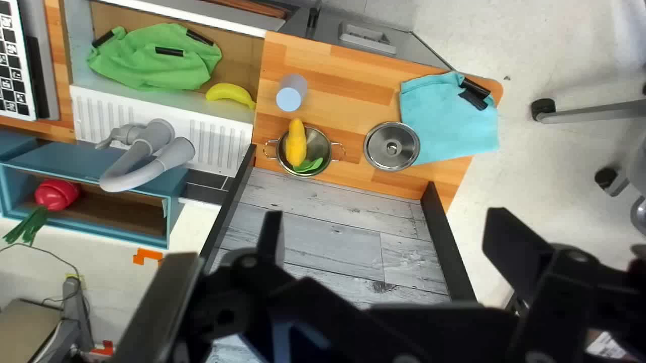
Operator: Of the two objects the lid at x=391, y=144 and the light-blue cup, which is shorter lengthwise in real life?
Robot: light-blue cup
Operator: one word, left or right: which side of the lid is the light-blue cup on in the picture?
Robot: left
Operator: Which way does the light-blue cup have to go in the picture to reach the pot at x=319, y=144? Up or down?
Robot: down
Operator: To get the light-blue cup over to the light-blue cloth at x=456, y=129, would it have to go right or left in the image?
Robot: right
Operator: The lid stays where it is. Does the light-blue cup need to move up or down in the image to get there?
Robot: down
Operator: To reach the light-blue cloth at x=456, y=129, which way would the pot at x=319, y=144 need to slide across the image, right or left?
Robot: right
